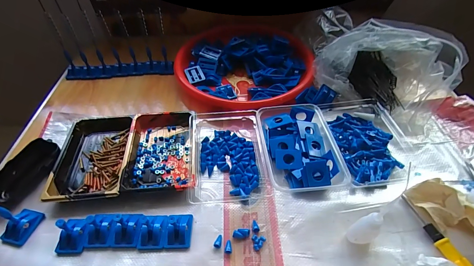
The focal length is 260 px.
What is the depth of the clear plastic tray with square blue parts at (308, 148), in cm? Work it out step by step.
Endpoints: (258, 110), (348, 182)
Actual span ≈ 18.8 cm
Apparent span = √((348 - 258)² + (182 - 110)²) = 115 px
Distance from the camera = focal length × actual span / apparent span = 260 × 18.8 / 115 = 42.5 cm
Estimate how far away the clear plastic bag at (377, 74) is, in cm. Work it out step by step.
Endpoints: (317, 52), (462, 79)
Actual span ≈ 27.8 cm
Apparent span = √((462 - 317)² + (79 - 52)²) = 147 px
Distance from the camera = focal length × actual span / apparent span = 260 × 27.8 / 147 = 49.2 cm
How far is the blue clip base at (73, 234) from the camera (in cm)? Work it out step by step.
Endpoints: (71, 219), (71, 254)
Actual span ≈ 4.5 cm
Apparent span = 254 - 219 = 35 px
Distance from the camera = focal length × actual span / apparent span = 260 × 4.5 / 35 = 33.4 cm
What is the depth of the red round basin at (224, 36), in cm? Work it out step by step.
Endpoints: (173, 71), (313, 62)
Actual span ≈ 30.6 cm
Apparent span = √((313 - 173)² + (71 - 62)²) = 140 px
Distance from the camera = focal length × actual span / apparent span = 260 × 30.6 / 140 = 56.8 cm
